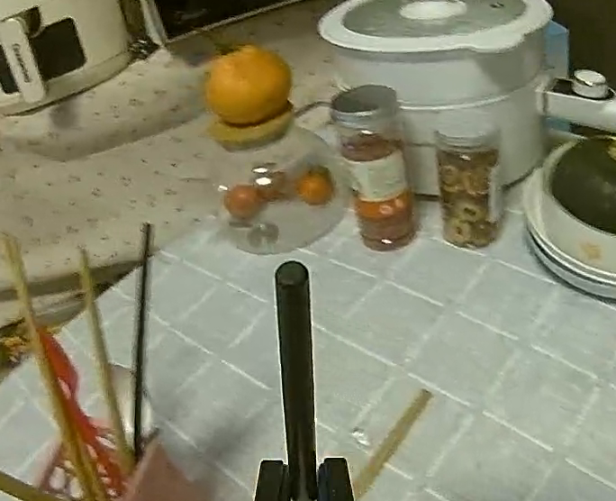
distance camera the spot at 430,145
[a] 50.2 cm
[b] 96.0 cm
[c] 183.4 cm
a
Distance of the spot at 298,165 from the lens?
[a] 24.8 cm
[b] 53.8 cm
b
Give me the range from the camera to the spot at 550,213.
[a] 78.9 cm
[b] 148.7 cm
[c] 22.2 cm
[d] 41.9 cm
d
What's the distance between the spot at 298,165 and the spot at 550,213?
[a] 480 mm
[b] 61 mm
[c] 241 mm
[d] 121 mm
c
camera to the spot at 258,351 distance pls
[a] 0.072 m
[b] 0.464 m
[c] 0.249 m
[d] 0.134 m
b
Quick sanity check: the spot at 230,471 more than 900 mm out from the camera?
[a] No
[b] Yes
a
